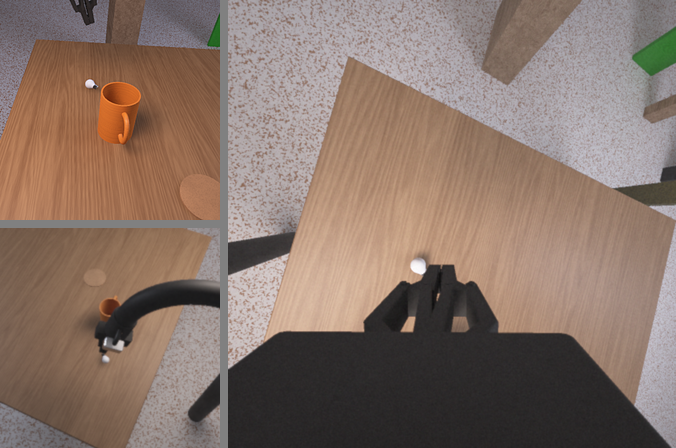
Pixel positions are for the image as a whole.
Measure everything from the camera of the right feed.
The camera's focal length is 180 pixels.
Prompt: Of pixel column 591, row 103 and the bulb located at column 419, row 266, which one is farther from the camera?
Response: pixel column 591, row 103

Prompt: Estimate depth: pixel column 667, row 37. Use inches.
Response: approximately 49.6in

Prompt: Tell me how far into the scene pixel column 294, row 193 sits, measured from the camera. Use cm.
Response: approximately 80.3cm

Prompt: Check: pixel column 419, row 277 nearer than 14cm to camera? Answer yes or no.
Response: no

